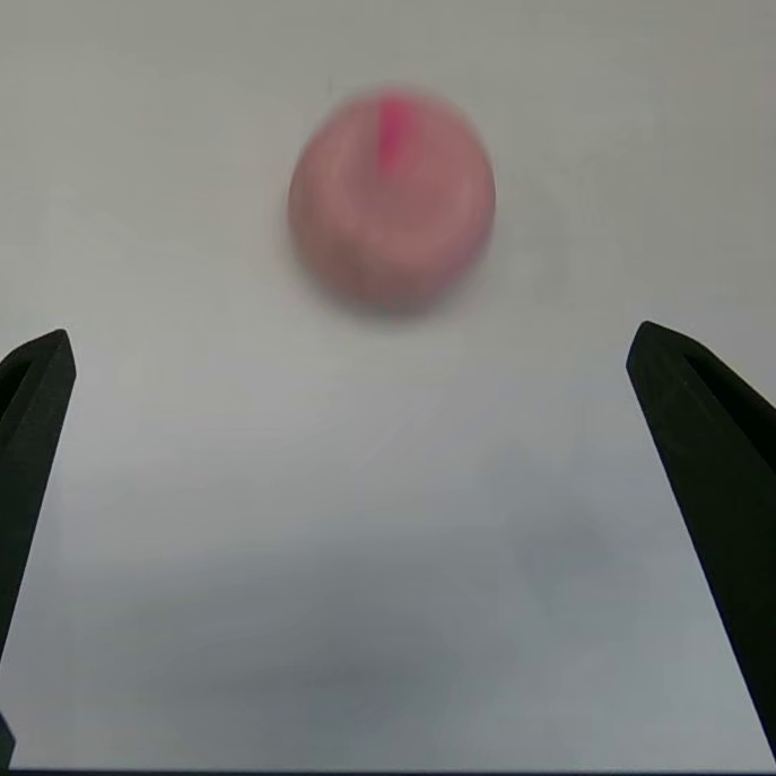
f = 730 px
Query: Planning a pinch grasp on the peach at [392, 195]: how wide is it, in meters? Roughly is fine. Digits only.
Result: 0.07
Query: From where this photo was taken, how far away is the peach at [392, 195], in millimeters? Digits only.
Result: 209
